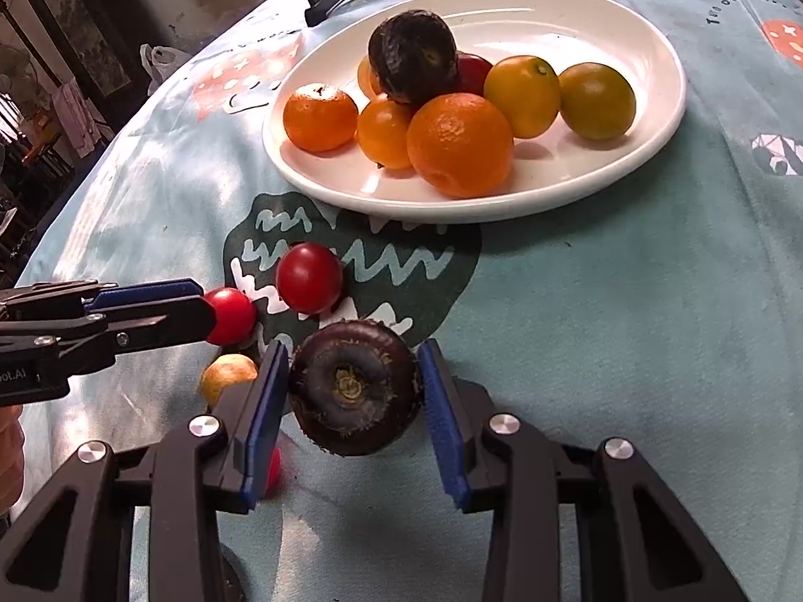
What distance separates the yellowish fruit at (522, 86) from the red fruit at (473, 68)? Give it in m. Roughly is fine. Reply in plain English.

In the real scene, the yellowish fruit at (522, 86) and the red fruit at (473, 68) are separated by 0.04m, point to point.

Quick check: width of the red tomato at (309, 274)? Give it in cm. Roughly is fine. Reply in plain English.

The width across the red tomato at (309, 274) works out to 3cm.

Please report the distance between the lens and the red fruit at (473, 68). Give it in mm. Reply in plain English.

The red fruit at (473, 68) has a depth from the camera of 174mm.

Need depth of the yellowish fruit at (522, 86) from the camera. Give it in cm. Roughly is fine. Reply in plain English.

Seen from the camera, the yellowish fruit at (522, 86) lies at a depth of 14cm.

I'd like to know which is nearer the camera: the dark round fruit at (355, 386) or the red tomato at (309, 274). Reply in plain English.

Between the dark round fruit at (355, 386) and the red tomato at (309, 274), the one closer to the camera is the dark round fruit.

